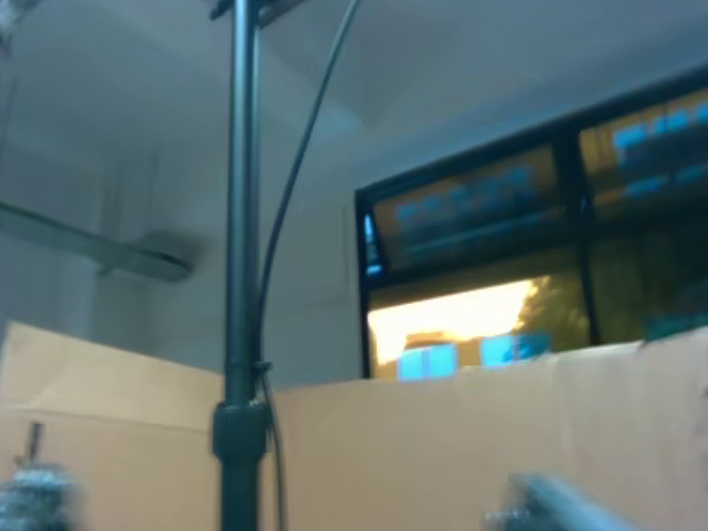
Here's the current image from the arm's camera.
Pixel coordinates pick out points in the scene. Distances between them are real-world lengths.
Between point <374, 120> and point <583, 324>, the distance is 4.8 feet.
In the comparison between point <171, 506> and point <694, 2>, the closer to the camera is point <171, 506>.
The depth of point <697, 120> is 8.8 feet.
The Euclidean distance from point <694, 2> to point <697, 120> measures 1.6 feet.
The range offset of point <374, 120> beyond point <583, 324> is 1.5 feet.
